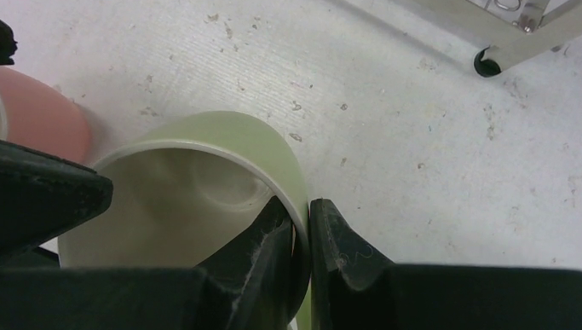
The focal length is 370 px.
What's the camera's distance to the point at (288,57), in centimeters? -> 29.0 centimeters
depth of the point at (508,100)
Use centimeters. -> 29.2 centimeters
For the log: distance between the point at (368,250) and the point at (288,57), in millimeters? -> 227 millimeters
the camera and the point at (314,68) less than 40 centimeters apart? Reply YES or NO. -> YES
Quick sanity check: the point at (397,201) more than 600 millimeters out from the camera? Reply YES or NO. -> NO
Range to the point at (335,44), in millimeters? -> 290 millimeters
